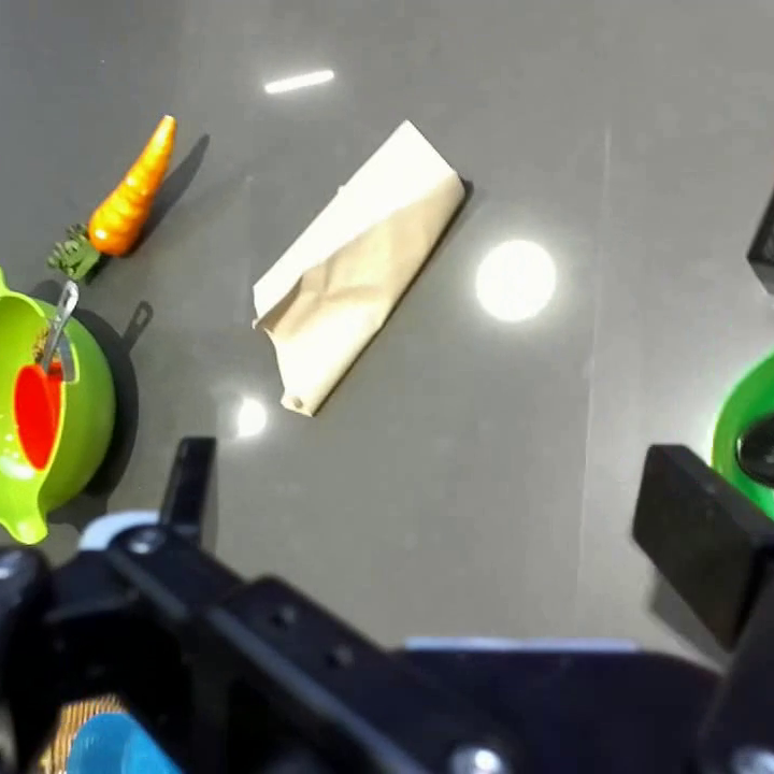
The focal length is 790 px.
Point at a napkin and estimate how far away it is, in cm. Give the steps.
Position in the image: (325, 297)
Edge pixels: (277, 358), (436, 151)
Size in pixels = √((436 - 277)² + (358 - 151)²) = 261 px
Real size ≈ 17.0 cm
Depth = focal length · real size / size in pixels = 790 · 17.0 / 261 = 51.5 cm
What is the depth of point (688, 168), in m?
0.422
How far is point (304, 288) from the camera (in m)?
0.507
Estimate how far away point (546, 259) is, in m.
0.463
